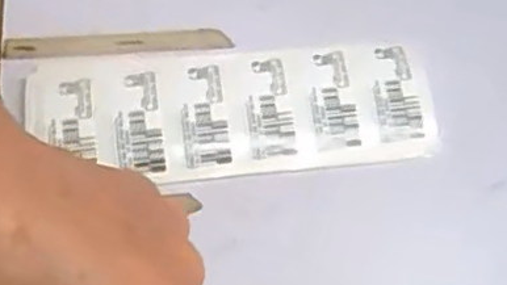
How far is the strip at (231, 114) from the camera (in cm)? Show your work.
Endpoints: (24, 127), (433, 104)
True size ≈ 16.2 cm
Apparent size = √((433 − 24)² + (127 − 104)²) = 410 px
Focal length ≈ 770 px
Depth = focal length × true size ÷ apparent size = 770 × 16.2 ÷ 410 = 30.4 cm
